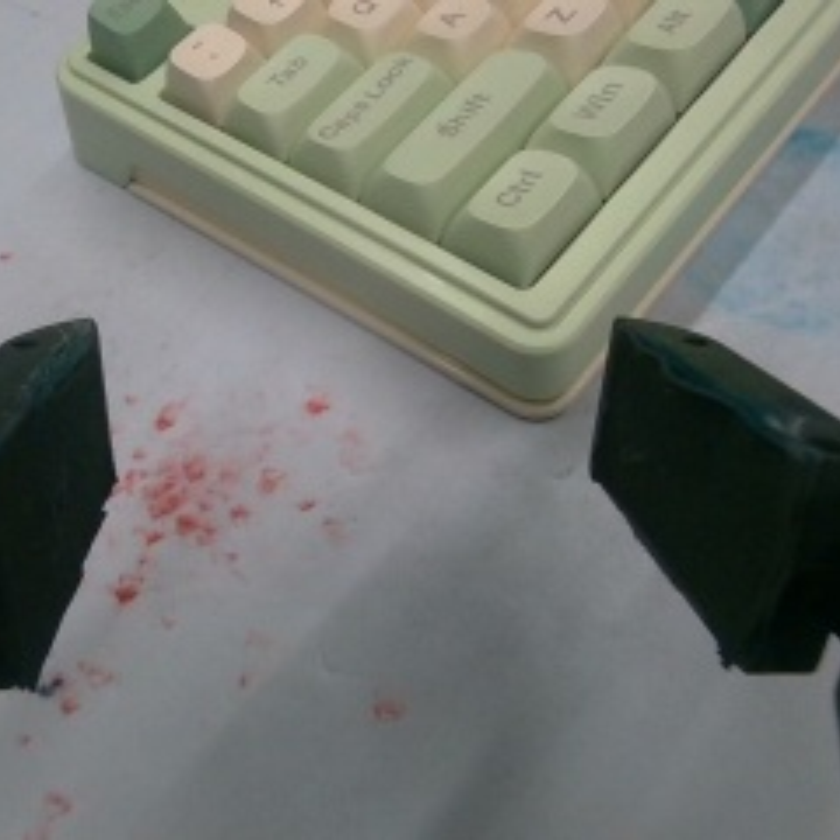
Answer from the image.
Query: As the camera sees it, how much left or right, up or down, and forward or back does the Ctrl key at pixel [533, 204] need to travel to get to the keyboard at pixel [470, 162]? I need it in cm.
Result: left 0.9 centimeters, up 1.0 centimeters, forward 0.8 centimeters
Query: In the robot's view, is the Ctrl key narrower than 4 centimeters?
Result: yes
